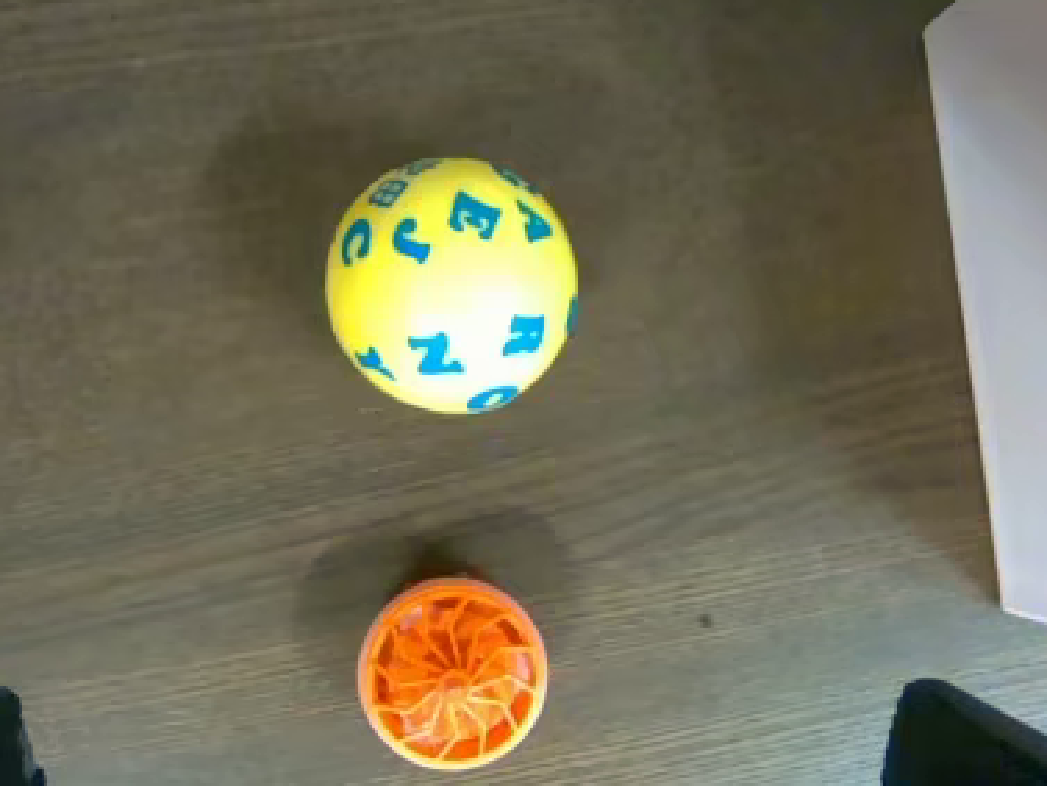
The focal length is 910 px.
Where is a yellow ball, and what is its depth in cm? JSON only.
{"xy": [451, 270], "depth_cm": 21.1}
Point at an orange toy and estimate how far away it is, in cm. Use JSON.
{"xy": [451, 673], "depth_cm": 24.0}
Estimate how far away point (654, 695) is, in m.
0.272
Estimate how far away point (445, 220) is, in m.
0.212
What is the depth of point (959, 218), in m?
0.278
